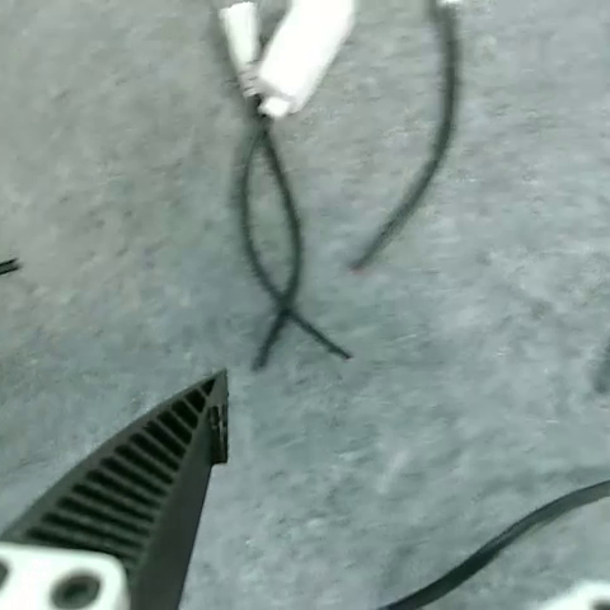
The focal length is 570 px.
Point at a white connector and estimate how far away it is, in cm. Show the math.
Position in the image: (317, 26)
Edge pixels: (275, 37), (327, 67)
Size in pixels = √((327 − 275)² + (67 − 37)²) = 60 px
Actual size ≈ 2.6 cm
Depth = focal length × actual size ÷ size in pixels = 570 × 2.6 ÷ 60 = 24.7 cm
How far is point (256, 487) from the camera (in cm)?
23.1
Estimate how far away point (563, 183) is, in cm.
22.8
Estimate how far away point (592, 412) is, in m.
0.211
